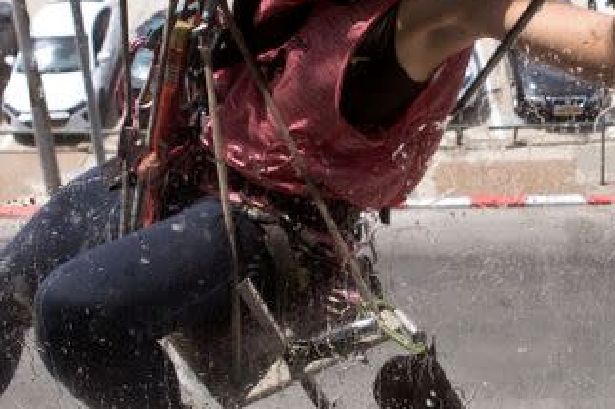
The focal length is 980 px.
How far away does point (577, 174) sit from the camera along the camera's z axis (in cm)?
442

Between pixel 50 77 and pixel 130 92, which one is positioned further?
pixel 50 77

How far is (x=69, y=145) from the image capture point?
5.74 metres

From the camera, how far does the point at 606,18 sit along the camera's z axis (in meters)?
0.83

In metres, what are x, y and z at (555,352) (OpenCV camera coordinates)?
(0.91, 0.55, 3.60)

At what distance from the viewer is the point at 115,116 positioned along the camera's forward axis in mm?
6162

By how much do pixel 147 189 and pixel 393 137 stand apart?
33cm

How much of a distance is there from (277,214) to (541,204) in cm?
337

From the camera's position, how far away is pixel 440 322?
3.72 meters

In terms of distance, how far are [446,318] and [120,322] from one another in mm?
2654

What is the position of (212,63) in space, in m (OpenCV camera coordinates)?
(-0.11, -0.17, 1.17)

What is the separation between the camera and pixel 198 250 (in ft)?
4.05

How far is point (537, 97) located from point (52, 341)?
1932 millimetres

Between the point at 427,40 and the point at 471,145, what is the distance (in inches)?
158

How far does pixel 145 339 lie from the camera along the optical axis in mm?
1262

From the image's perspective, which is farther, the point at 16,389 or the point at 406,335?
the point at 16,389

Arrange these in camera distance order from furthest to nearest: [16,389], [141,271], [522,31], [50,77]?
[50,77]
[16,389]
[141,271]
[522,31]

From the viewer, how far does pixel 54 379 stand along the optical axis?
141 cm

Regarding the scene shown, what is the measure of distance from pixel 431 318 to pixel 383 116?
9.10ft

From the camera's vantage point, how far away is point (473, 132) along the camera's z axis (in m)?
4.84

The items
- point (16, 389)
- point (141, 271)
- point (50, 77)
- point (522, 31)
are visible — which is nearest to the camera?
point (522, 31)

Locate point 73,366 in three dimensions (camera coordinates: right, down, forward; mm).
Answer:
(-285, 197, 1284)

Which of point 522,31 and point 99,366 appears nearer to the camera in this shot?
point 522,31
